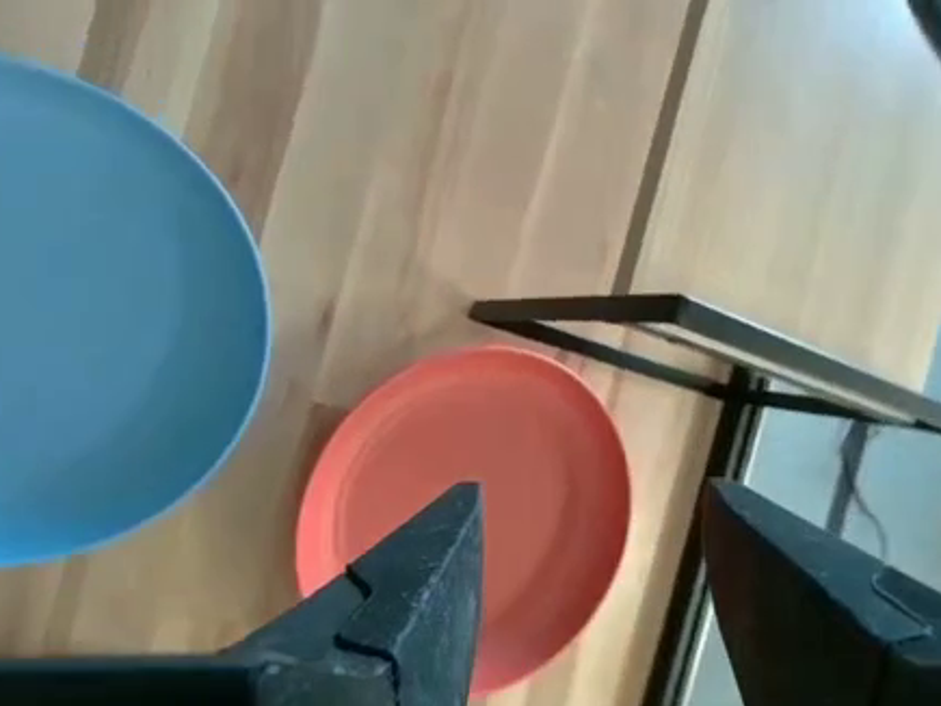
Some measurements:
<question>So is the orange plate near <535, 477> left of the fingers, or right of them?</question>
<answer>left</answer>
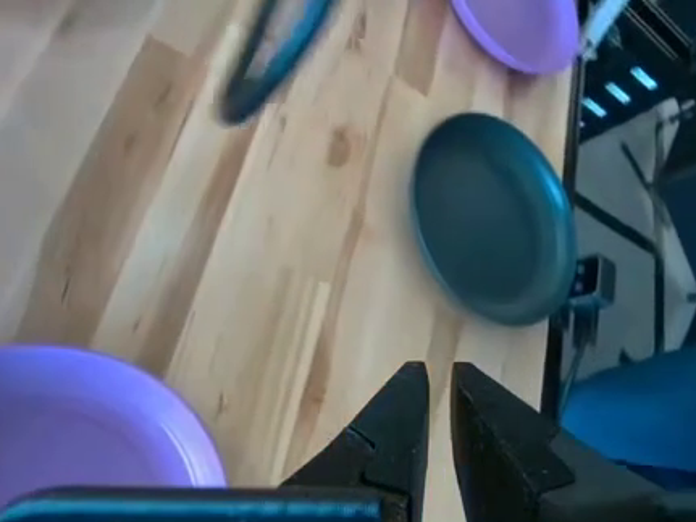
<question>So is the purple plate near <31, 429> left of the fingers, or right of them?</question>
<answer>left</answer>
